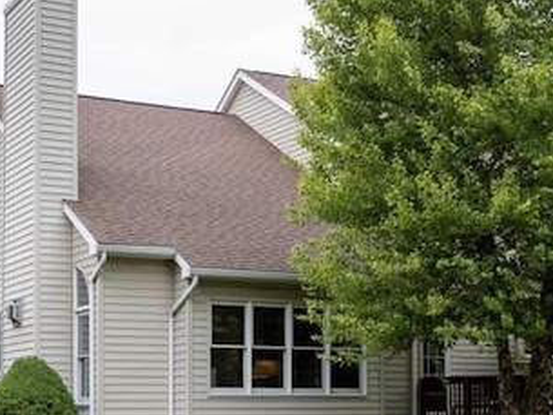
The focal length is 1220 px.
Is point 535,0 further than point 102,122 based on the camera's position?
No

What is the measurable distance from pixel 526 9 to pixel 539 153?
2.22 metres

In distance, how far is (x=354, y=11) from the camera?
15.8 meters

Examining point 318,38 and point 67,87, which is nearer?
point 318,38

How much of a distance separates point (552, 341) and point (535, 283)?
4.42 feet

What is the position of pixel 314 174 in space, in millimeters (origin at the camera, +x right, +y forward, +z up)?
(504, 16133, 431)

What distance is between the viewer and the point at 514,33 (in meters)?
14.8

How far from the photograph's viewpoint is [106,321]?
57.7 ft

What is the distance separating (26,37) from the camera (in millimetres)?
19591

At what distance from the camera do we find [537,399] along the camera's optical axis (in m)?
16.2

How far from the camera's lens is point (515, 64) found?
45.9ft

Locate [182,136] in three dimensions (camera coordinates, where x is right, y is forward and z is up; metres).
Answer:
(-1.80, 23.36, 1.35)

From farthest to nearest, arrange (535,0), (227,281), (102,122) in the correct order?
(102,122) > (227,281) > (535,0)

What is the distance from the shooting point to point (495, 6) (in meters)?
14.6

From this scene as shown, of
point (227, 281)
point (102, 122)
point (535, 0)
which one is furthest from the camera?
point (102, 122)

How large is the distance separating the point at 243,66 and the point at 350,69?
35.3ft

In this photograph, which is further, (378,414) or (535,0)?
(378,414)

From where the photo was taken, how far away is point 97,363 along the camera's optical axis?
57.6 feet

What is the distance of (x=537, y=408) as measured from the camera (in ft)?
53.1

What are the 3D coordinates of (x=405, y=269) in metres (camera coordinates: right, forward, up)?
(1.52, 14.37, -0.73)

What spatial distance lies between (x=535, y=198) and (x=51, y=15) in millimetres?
9031

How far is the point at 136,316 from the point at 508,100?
22.3 feet

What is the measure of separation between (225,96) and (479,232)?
12.7m
